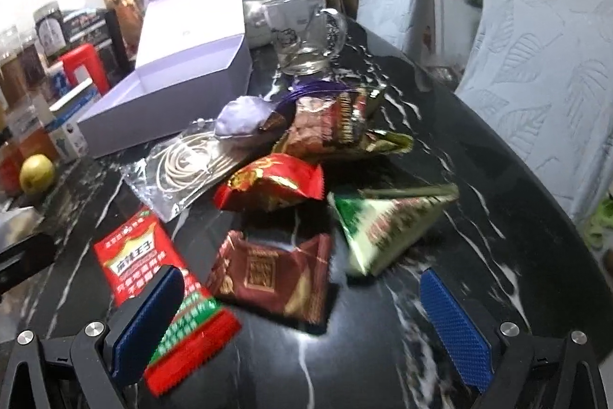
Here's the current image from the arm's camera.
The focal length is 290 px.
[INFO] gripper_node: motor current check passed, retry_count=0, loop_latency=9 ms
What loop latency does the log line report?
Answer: 9 ms
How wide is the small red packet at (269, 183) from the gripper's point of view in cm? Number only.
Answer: 3.3
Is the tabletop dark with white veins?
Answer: Yes, it is.
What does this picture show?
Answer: A gripper with blue pads reaches over a dark marbled table scattered with colourful snack packets, with a box and a glass cup behind them.
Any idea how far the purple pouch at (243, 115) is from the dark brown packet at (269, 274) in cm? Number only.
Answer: 13.4
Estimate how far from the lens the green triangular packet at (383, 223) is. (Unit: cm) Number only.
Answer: 13.4
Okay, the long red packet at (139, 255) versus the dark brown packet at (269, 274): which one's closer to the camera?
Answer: dark brown packet
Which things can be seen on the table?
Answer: Several wrapped snack packets, a cable in a clear bag, an open lilac box, a glass cup and a yellowish round fruit are on the table.
